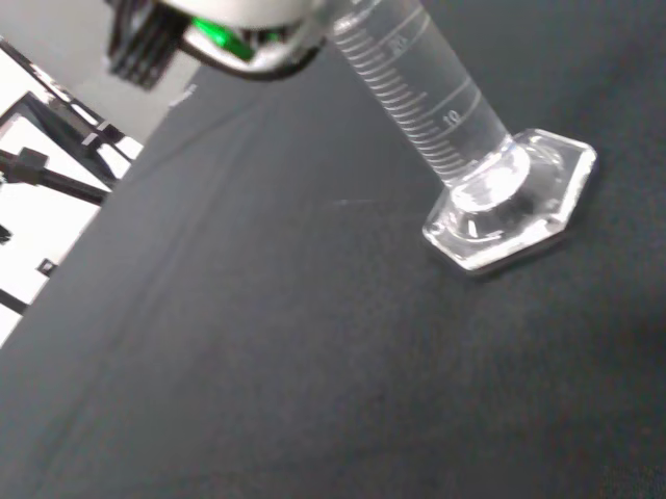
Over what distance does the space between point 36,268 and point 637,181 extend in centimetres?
320.7

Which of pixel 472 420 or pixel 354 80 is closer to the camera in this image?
pixel 472 420

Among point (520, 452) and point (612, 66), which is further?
point (612, 66)

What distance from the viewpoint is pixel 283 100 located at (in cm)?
48.3

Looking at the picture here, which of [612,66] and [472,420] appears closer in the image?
[472,420]

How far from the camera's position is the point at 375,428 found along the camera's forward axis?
0.635 ft

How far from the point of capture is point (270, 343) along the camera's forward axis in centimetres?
26.6

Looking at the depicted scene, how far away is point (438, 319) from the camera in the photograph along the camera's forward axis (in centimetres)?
20.7

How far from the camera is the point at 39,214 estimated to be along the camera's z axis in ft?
9.335

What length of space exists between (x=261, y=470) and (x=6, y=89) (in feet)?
9.710

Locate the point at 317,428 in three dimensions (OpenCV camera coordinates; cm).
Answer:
(-0.6, 5.9, 21.1)

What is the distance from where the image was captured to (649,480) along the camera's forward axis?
0.132 metres

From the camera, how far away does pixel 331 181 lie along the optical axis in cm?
33.2

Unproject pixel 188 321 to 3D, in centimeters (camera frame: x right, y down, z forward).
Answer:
(-7.7, 3.7, 33.3)

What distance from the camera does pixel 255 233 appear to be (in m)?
0.352

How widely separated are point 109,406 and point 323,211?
0.148m

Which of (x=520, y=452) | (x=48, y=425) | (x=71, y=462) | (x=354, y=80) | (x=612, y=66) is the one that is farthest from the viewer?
(x=354, y=80)

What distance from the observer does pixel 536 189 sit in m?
0.206

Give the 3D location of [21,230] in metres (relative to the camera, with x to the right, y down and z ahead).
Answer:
(-1.436, -0.093, 2.932)

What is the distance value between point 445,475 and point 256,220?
0.735ft

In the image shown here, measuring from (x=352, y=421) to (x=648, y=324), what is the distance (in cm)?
9.2

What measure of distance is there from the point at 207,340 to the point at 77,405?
10.5 cm

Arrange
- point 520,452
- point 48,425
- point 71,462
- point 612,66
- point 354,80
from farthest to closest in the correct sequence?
point 354,80
point 48,425
point 71,462
point 612,66
point 520,452
